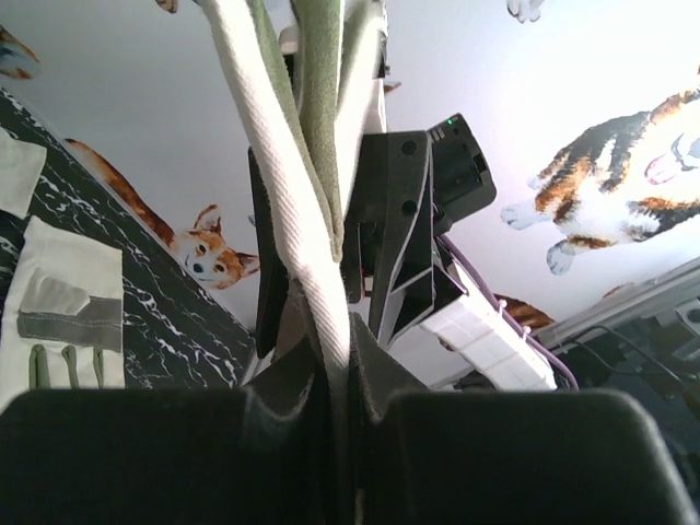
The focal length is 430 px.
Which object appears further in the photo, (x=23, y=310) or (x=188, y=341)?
(x=188, y=341)

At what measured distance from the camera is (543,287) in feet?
2.398

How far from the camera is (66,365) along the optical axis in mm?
463

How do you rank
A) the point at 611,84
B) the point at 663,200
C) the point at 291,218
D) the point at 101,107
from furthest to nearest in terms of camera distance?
the point at 101,107 > the point at 663,200 > the point at 611,84 > the point at 291,218

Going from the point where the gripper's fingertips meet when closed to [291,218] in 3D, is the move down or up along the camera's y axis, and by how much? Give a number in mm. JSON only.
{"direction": "up", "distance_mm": 31}

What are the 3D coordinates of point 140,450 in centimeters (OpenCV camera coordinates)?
(-1.5, 1.4, 3.1)

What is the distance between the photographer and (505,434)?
0.032m

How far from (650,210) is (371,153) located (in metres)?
0.624

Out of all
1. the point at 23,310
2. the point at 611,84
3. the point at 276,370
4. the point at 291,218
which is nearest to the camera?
the point at 276,370

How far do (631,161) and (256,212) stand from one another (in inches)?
24.55

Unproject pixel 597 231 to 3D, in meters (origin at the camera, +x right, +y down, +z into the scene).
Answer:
(0.409, -0.056, 0.678)

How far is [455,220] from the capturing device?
0.336m

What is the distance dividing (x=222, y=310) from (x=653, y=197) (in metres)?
0.720

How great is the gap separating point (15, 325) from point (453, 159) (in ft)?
1.545

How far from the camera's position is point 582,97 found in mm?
597

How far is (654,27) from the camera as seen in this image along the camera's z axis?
0.552 m

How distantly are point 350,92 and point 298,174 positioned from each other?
0.176 ft

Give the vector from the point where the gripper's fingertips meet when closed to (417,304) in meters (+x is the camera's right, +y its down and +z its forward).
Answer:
(0.044, 0.003, 0.096)

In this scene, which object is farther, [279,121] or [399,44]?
[399,44]

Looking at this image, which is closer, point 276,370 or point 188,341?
point 276,370

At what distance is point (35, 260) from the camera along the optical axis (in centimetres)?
49.8

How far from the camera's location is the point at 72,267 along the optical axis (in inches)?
21.28

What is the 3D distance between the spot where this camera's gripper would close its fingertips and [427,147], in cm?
12.0

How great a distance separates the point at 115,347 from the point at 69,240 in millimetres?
156

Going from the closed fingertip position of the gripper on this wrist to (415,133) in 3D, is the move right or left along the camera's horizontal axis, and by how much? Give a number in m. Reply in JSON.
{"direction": "right", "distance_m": 0.040}

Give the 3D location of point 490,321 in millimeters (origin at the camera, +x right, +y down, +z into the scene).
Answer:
(132, 49, 381)

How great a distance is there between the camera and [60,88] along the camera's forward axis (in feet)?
2.247
